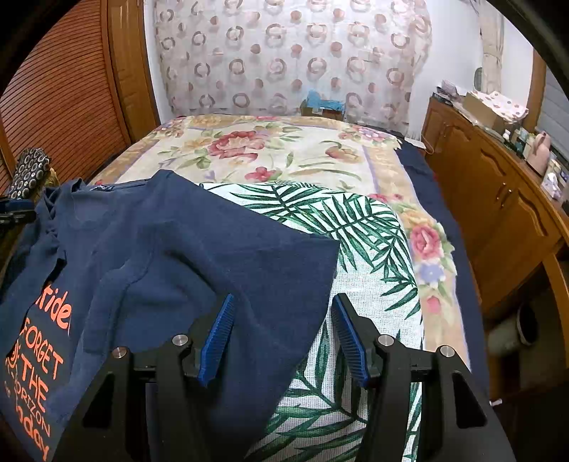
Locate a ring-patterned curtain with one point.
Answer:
(284, 57)

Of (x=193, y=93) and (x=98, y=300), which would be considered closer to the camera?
(x=98, y=300)

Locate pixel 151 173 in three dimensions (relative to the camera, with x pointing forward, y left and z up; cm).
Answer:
(71.0, 49.5, 26.9)

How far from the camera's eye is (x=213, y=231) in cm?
17.0

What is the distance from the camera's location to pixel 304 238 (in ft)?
0.549

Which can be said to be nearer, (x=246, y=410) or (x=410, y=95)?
(x=246, y=410)

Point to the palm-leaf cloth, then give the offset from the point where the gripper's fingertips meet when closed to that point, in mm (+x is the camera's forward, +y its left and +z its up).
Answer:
(355, 242), offset (45, -56, 39)

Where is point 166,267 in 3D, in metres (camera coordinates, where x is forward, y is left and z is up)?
(0.151, 0.087, -0.016)

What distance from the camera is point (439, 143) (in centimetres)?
119.6

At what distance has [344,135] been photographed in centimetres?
93.1

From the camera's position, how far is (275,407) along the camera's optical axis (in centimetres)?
9.8

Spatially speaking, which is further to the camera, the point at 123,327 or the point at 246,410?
the point at 123,327

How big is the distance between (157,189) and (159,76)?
2089 mm

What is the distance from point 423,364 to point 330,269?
95 mm

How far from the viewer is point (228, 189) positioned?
0.213m

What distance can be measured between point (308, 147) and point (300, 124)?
0.820 feet

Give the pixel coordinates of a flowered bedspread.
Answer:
(284, 149)

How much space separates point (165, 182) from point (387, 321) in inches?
9.50

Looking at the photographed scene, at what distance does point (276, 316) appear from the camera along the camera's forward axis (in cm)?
13.0

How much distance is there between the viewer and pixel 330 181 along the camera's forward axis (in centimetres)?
68.9
